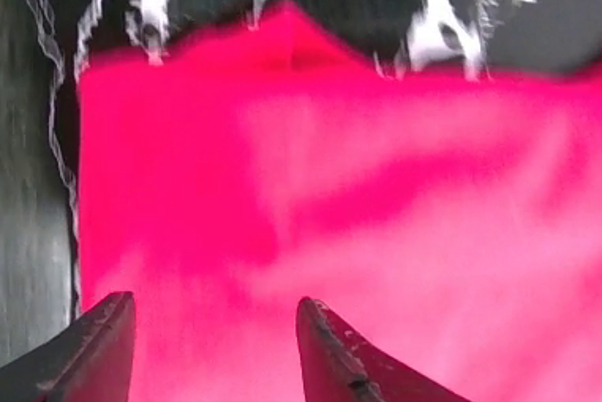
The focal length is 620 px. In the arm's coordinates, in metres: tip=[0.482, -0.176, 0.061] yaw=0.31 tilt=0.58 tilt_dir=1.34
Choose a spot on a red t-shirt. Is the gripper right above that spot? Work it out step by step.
Red t-shirt: pixel (517, 231)
Where the gripper would land: (191, 272)
Error right in the image ≈ 0.108 m
Error up in the image ≈ 0.001 m
Image right, in the arm's axes = (cos(yaw), sin(yaw)) = (cos(0.31), sin(0.31)) = (0.952, 0.305)
Image up, in the arm's axes = (-sin(yaw), cos(yaw)) = (-0.305, 0.952)
Move = error right * image right + error up * image up = 0.108 * (0.952, 0.305) + 0.001 * (-0.305, 0.952) = (0.103, 0.034) m
Goal = tip + move = (0.482, -0.176) + (0.103, 0.034) = (0.585, -0.142) m
Length of the move = sqrt(0.103^2 + 0.034^2) = 0.108 m
Lined up (within 0.02 m)? 0.108 >= 0.02, so no
